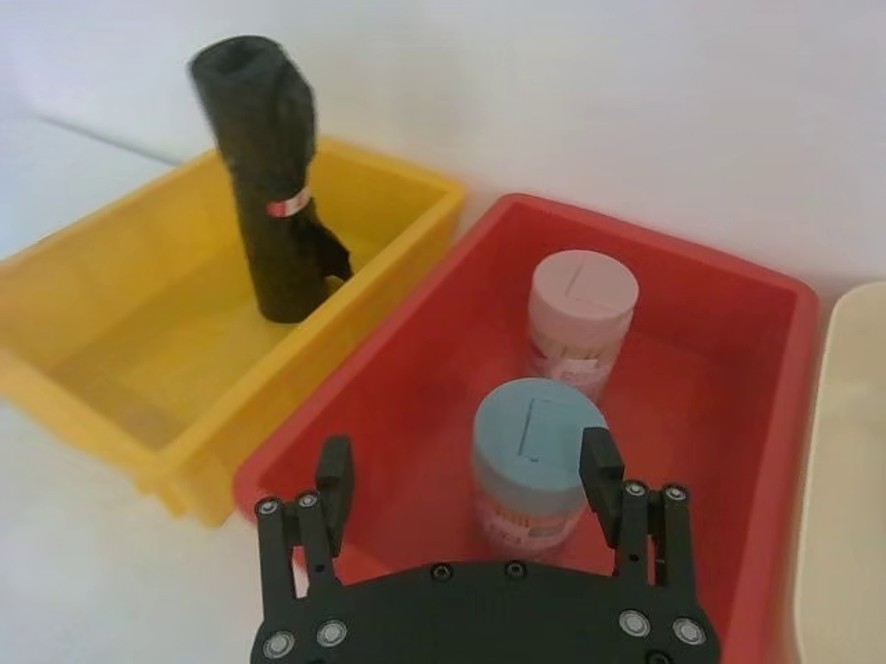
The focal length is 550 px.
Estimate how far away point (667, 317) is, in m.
0.32
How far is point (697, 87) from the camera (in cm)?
26.3
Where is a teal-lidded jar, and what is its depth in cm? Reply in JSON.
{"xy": [530, 422], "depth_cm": 19.9}
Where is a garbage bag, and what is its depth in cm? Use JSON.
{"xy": [256, 100], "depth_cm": 23.9}
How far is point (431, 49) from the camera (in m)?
0.31
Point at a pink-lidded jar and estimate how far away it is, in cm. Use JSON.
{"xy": [583, 298], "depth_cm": 24.9}
